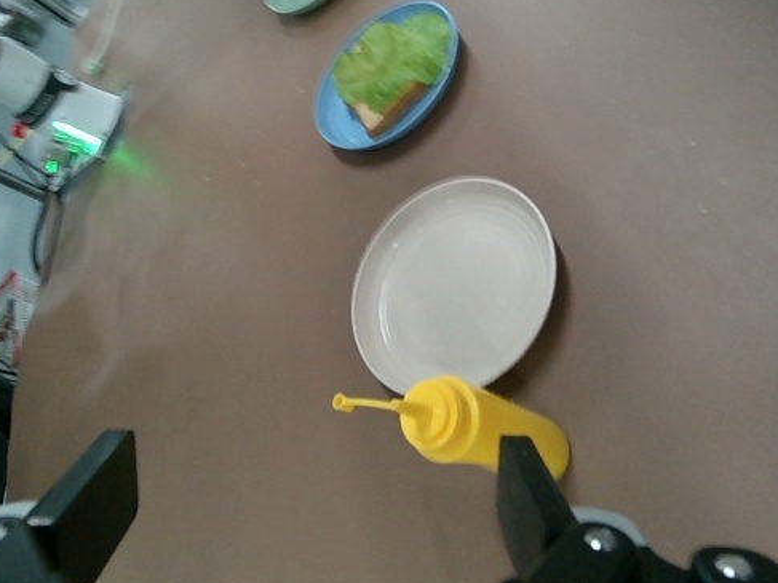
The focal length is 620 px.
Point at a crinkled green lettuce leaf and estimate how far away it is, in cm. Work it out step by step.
Location: (393, 56)
Opposite edges: (337, 90), (449, 28)
Size in pixels = √((449 − 337)² + (90 − 28)²) = 128 px
Actual size ≈ 14.7 cm
Distance from the camera = focal length × actual size / size in pixels = 620 × 14.7 / 128 = 71.2 cm
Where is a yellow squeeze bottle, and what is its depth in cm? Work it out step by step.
Location: (452, 420)
Opposite edges: (437, 461), (471, 385)
Size in pixels = √((471 − 437)² + (461 − 385)²) = 83 px
Actual size ≈ 4.4 cm
Distance from the camera = focal length × actual size / size in pixels = 620 × 4.4 / 83 = 32.9 cm
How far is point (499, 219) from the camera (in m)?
0.532
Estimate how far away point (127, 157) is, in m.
1.108
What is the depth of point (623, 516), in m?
0.386
